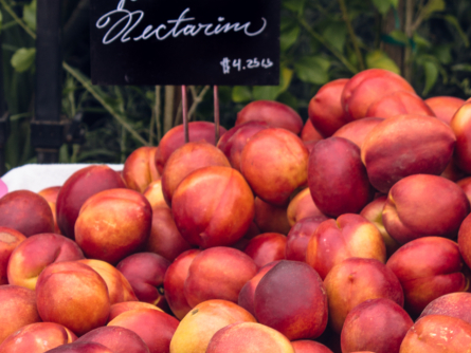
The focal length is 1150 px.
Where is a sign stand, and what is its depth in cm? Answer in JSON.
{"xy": [216, 111], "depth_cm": 104.8}
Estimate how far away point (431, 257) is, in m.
0.863
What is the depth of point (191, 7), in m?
1.009
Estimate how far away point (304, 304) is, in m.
0.823
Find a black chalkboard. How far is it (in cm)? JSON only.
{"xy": [184, 19], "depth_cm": 100.9}
